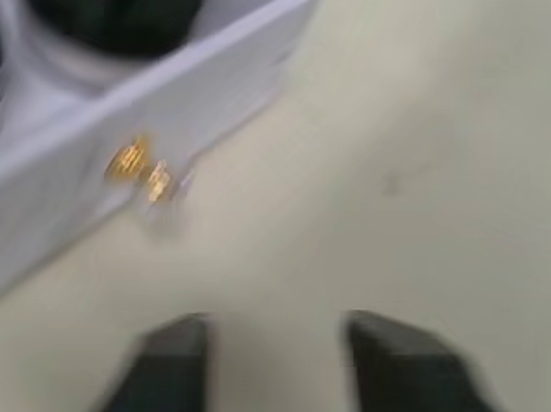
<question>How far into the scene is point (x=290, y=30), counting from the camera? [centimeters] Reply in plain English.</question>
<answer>From where the picture was taken, point (x=290, y=30) is about 20.6 centimeters away.</answer>
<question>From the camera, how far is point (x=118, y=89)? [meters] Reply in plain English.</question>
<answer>From the lens, point (x=118, y=89) is about 0.151 meters away.</answer>
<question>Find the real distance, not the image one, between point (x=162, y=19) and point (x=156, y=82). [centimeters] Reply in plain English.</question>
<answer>The distance from point (x=162, y=19) to point (x=156, y=82) is 3.5 centimeters.</answer>
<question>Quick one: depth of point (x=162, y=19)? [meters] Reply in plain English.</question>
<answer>From the lens, point (x=162, y=19) is about 0.185 meters away.</answer>
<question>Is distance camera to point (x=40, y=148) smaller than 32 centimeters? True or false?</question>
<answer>true</answer>
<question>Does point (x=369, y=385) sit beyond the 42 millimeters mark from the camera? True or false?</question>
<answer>true</answer>
